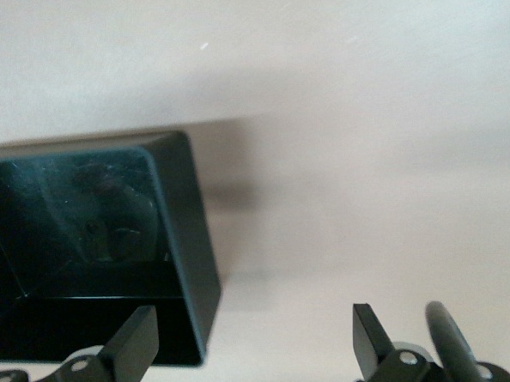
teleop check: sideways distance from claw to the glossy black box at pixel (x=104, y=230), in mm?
Left by 196 millimeters

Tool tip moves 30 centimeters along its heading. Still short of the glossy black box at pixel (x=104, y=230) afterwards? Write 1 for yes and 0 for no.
0

